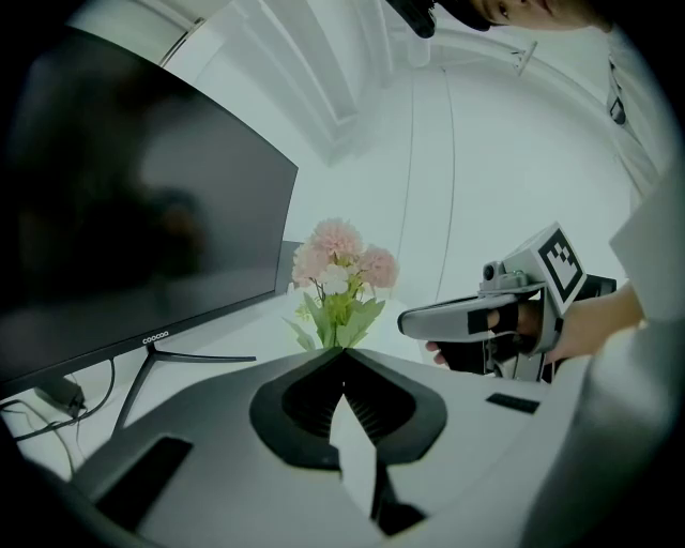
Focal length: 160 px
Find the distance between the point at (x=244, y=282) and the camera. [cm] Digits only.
31.5

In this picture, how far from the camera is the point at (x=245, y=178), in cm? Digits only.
24.0

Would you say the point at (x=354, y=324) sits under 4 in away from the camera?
no

